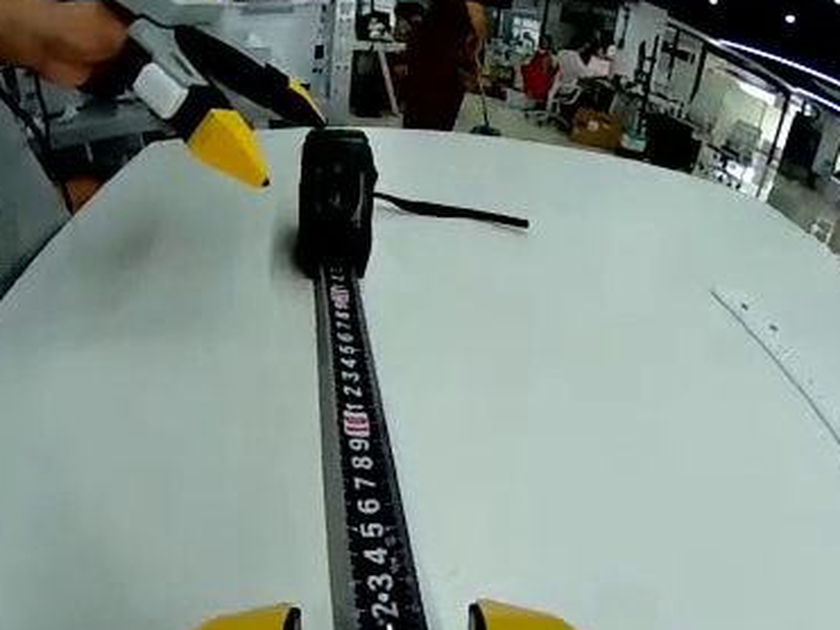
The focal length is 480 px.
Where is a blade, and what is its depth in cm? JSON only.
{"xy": [365, 477], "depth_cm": 17.2}
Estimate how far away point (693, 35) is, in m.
3.78
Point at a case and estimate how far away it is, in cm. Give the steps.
Location: (336, 198)
Edge pixels: (300, 198), (373, 203)
Apparent size = √((373 − 300)² + (203 − 198)²) = 73 px
Actual size ≈ 4.3 cm
Depth = focal length × actual size / apparent size = 480 × 4.3 / 73 = 28.3 cm
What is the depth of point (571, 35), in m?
4.50
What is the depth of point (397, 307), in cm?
27.3
